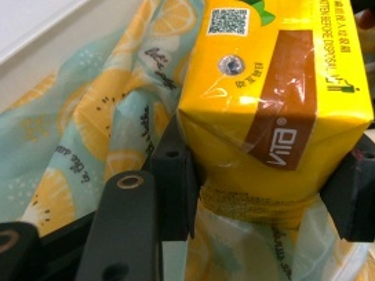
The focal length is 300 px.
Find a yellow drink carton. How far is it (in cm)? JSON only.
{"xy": [276, 67], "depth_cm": 6.9}
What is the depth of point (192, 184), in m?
0.082
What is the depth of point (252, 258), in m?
0.107
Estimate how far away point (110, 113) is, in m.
0.142
